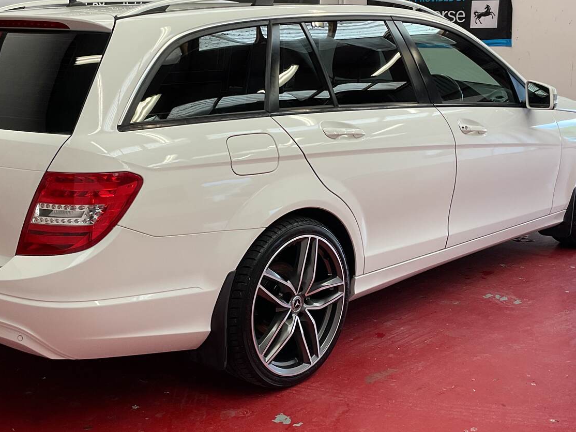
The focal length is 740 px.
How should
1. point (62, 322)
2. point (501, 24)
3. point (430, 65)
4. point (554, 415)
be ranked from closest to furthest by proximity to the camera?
point (62, 322) < point (554, 415) < point (430, 65) < point (501, 24)

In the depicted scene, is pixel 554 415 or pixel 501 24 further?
pixel 501 24

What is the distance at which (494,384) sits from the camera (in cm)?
298

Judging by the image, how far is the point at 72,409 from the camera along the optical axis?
275 cm

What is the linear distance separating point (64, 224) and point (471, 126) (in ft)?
6.83

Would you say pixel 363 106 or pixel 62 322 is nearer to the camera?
pixel 62 322

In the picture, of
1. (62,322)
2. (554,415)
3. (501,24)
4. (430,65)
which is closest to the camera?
(62,322)

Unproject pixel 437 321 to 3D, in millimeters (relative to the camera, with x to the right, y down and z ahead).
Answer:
(708, 496, 3612)

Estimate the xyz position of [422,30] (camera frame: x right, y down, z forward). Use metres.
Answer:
(0.65, -0.89, 3.55)

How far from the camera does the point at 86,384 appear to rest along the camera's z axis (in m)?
2.94

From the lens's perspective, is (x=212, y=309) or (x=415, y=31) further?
(x=415, y=31)

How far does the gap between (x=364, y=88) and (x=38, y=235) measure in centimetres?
153

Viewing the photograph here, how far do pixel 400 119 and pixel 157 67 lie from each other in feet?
3.89

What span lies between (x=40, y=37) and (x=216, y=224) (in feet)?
2.92

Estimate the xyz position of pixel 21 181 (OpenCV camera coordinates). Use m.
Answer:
(-0.81, -0.11, 2.25)

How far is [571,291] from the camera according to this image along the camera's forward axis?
407 cm

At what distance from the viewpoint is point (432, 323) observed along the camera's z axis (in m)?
3.58

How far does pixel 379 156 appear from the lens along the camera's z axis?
3056 millimetres

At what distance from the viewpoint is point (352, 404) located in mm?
2812

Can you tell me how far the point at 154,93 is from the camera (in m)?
2.42

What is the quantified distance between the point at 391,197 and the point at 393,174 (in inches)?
3.8

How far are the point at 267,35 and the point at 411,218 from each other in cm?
105

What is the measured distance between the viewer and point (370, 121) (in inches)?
120
